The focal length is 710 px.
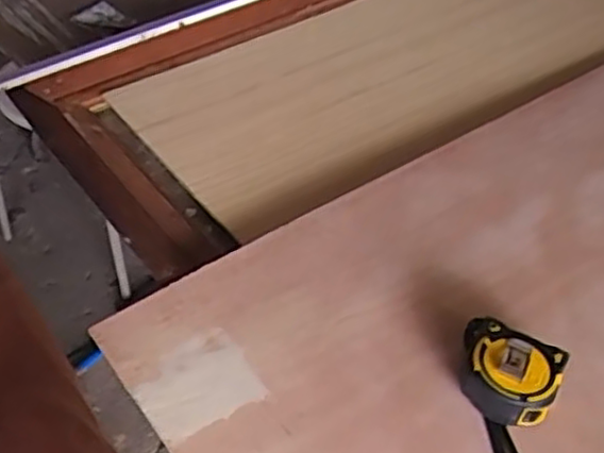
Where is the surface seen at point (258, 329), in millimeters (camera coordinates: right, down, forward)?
(-36, 85, 589)

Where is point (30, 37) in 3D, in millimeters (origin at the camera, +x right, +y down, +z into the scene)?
(-394, -274, 1020)

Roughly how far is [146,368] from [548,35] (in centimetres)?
71.1

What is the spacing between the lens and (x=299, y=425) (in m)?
0.531

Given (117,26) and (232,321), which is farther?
(117,26)

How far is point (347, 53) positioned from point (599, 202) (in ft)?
1.293

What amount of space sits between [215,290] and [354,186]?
0.722ft

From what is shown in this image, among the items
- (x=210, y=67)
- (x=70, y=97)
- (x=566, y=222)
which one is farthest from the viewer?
(x=210, y=67)

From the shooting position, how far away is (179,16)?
90.6cm

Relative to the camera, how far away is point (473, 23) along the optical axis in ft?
3.367

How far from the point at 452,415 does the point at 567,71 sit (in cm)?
55.4

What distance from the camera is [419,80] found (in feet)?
3.038

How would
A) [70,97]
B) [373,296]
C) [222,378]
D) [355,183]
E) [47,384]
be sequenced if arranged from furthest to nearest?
[70,97], [355,183], [373,296], [222,378], [47,384]

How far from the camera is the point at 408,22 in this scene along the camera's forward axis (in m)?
1.027

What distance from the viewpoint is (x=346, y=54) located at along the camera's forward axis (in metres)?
0.947

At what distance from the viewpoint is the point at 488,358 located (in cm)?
52.9

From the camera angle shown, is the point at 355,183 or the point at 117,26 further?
the point at 117,26

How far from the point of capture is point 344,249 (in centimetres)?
66.2

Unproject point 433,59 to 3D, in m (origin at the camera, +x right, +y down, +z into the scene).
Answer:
(0.173, -0.221, 0.955)

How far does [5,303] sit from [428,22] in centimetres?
84.9

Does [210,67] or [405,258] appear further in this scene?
[210,67]

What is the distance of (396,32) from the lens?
1000mm

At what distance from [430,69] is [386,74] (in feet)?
0.187
